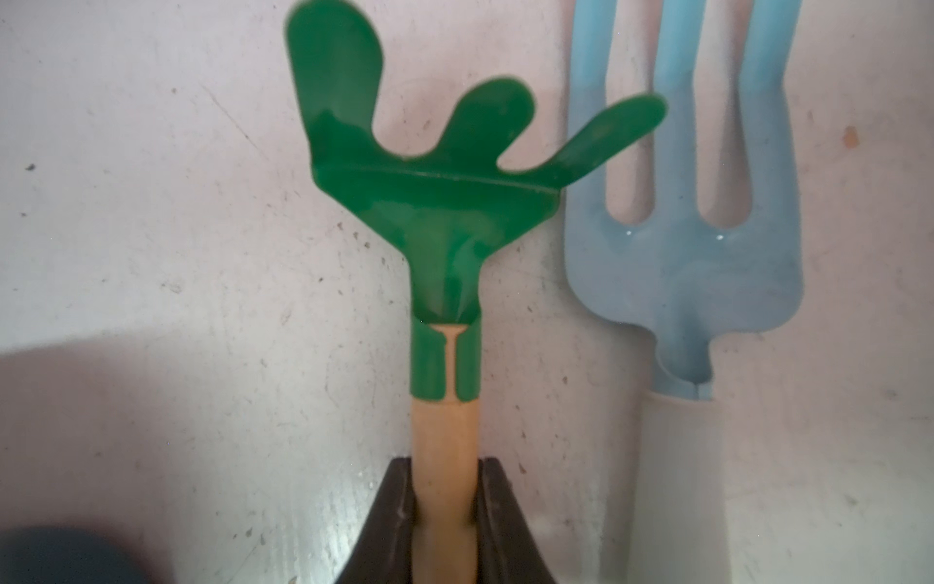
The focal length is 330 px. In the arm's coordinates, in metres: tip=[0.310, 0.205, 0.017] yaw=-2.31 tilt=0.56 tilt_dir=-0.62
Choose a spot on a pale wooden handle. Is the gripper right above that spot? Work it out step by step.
Pale wooden handle: at (445, 420)
Spot straight below the gripper: (456, 478)
Gap right in the picture ≈ 0.000 m
Gap up in the picture ≈ 0.020 m
Picture right, in the arm's axes = (cos(yaw), sin(yaw)) = (cos(-2.31), sin(-2.31)) = (-0.674, -0.739)
Picture up, in the arm's axes = (-sin(yaw), cos(yaw)) = (0.739, -0.674)
Move = gap right × picture right + gap up × picture up = 0.000 × (-0.674, -0.739) + 0.020 × (0.739, -0.674) = (0.015, -0.013) m
New position = tip + move = (0.310, 0.205) + (0.015, -0.013) = (0.325, 0.192) m
Distance to move = √(0.015² + (-0.013)²) = 0.01985 m
Lined up (within 0.02 m)? 0.01985 < 0.02, so yes
